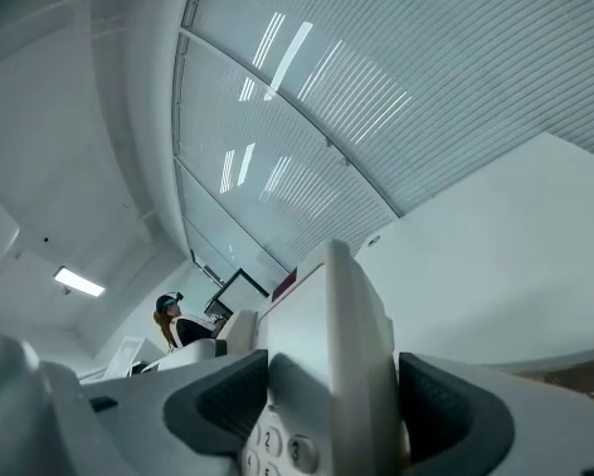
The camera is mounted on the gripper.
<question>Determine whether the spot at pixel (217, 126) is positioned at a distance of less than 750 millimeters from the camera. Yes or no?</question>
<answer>no</answer>
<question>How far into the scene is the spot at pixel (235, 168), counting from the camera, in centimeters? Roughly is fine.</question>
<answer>122 centimeters</answer>
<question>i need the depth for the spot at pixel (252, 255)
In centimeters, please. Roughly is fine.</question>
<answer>190 centimeters</answer>
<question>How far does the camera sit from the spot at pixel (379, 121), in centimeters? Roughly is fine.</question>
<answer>58 centimeters</answer>
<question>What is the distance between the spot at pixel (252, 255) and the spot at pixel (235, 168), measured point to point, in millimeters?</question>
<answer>927 millimeters</answer>
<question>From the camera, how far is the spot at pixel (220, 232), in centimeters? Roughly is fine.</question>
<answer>207 centimeters</answer>
